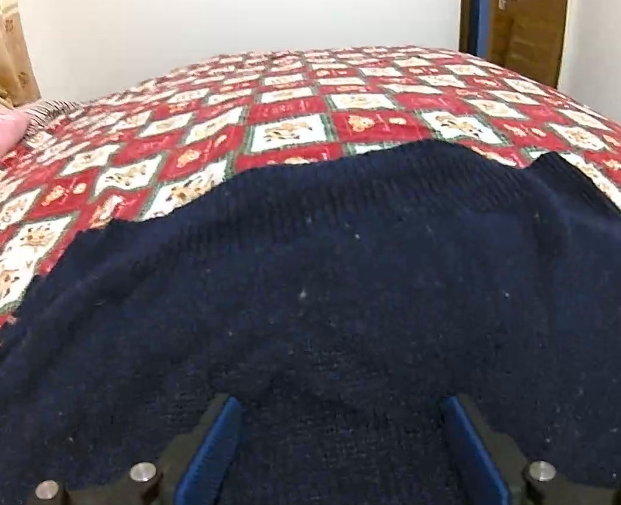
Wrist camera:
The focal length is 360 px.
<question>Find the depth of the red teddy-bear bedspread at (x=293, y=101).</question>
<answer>47.1cm</answer>
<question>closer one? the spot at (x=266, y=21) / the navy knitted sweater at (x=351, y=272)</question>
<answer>the navy knitted sweater at (x=351, y=272)</answer>
